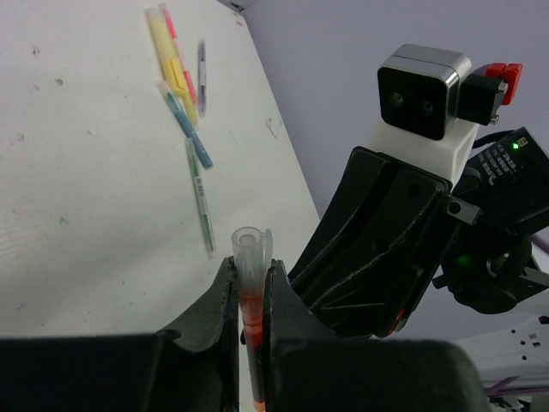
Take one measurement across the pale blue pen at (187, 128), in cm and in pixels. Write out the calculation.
Real span ≈ 12.0 cm
Edge pixels: (162, 83), (210, 168)
Span in pixels = √((210 − 162)² + (168 − 83)²) = 98 px
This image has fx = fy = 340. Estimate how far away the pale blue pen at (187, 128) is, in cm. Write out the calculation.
Depth = focal length × real span ÷ span in pixels = 340 × 12.0 ÷ 98 = 41.6 cm
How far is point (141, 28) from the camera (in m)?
0.410
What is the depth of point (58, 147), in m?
0.268
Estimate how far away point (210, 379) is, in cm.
4.9
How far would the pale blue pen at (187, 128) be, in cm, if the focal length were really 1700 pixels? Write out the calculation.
Depth = focal length × real span ÷ span in pixels = 1700 × 12.0 ÷ 98 = 208.2 cm
